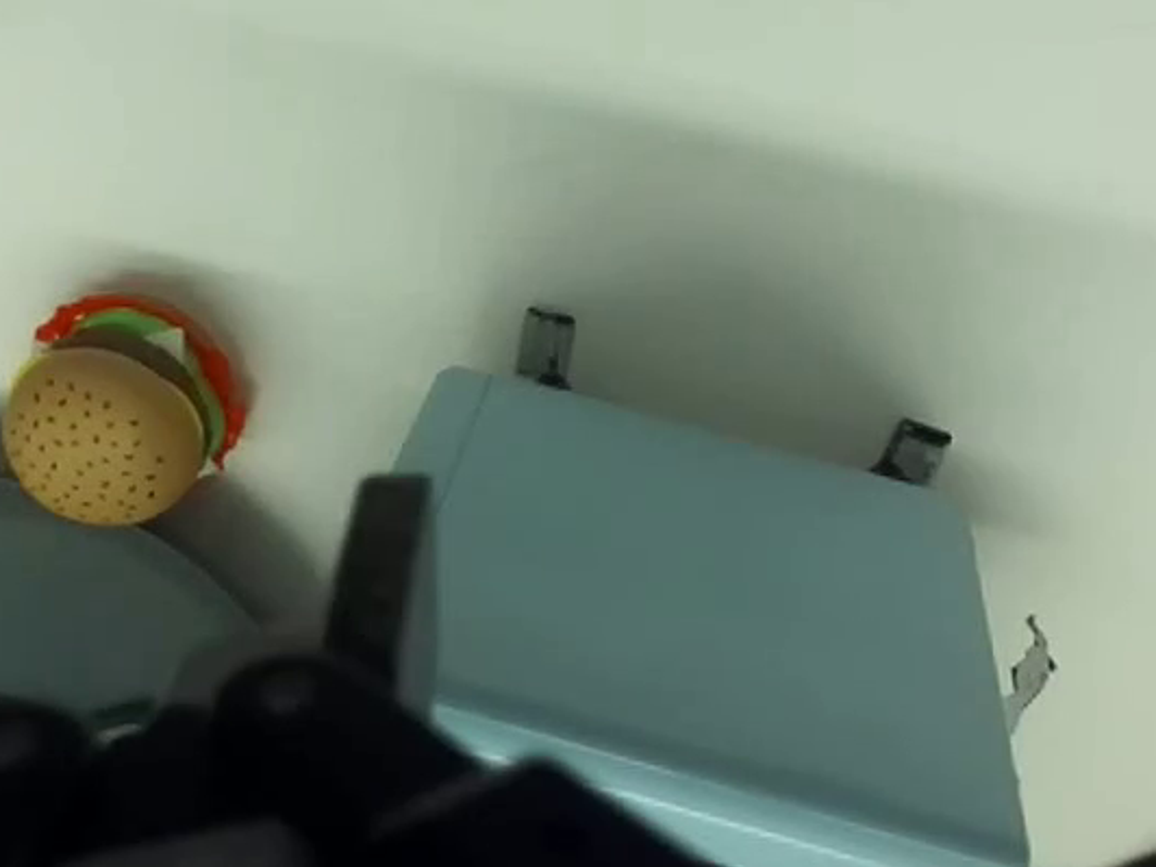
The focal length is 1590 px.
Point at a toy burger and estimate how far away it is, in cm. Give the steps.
Location: (120, 422)
Endpoints: (32, 494), (199, 327)
Size in pixels = sqrt((199 - 32)^2 + (494 - 327)^2) = 236 px
Real size: about 8.0 cm
Depth = focal length * real size / size in pixels = 1590 * 8.0 / 236 = 53.9 cm
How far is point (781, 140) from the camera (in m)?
0.517
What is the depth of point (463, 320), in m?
0.560
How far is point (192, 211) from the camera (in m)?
0.557
